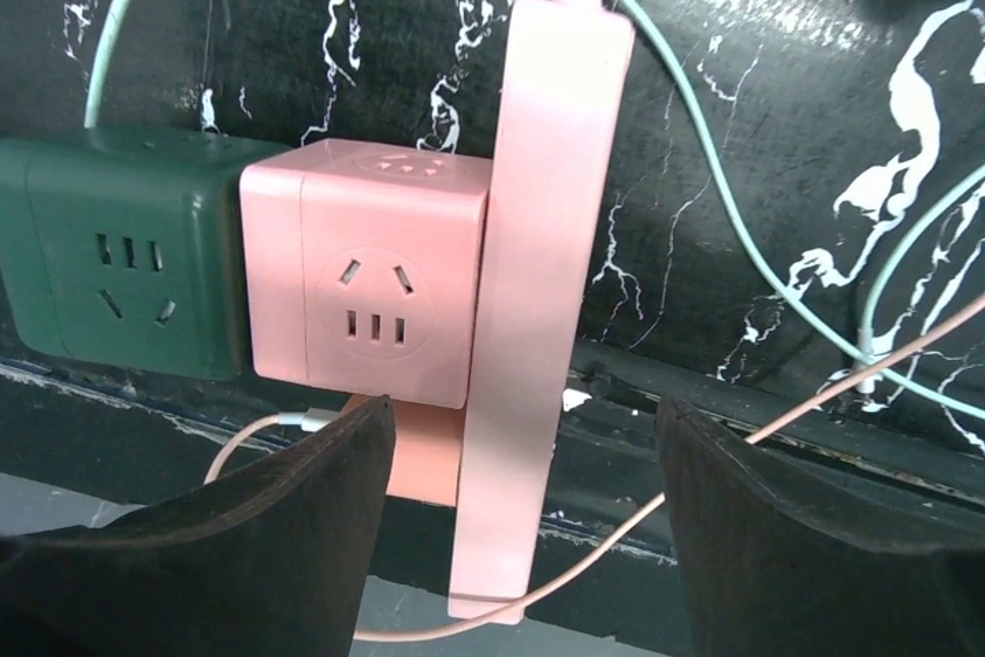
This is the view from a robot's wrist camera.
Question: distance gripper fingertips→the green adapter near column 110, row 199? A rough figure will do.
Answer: I'd put it at 4 inches.

